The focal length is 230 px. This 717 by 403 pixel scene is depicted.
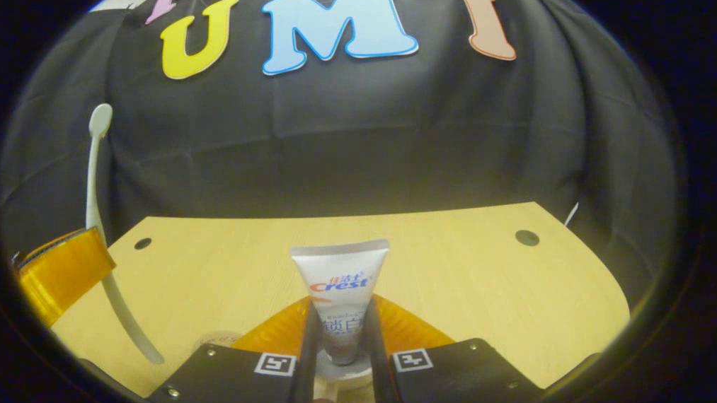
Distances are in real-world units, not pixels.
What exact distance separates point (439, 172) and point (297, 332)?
1.550 feet

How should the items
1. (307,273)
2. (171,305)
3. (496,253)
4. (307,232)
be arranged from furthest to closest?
(307,232) > (496,253) > (171,305) > (307,273)

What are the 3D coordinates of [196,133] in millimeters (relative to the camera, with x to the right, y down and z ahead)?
(-425, -207, 462)

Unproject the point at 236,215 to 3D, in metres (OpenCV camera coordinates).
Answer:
(-0.328, 0.046, 0.550)

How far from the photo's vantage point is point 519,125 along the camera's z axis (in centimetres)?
42.7

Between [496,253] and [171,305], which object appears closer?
[171,305]

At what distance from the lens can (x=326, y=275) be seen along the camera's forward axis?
9.7cm

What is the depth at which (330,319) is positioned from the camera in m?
0.112

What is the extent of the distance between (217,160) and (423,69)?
0.551 metres

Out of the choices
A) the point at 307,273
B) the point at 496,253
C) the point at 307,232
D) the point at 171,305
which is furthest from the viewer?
the point at 307,232

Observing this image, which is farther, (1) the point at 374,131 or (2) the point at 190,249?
(1) the point at 374,131

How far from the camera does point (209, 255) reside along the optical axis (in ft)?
1.100

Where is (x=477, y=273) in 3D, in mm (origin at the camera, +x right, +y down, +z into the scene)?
(176, 118, 283)

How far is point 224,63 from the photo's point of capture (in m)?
0.393

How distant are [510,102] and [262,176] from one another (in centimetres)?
64.5

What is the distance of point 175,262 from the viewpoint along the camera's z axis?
11.92 inches

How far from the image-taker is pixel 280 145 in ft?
1.570

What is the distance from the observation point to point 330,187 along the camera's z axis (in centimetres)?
51.1

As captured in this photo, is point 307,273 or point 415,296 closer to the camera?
point 307,273

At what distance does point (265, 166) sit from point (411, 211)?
0.365 meters

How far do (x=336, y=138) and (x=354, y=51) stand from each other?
23.2cm

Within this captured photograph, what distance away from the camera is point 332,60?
397 millimetres

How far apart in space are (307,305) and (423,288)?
201 mm
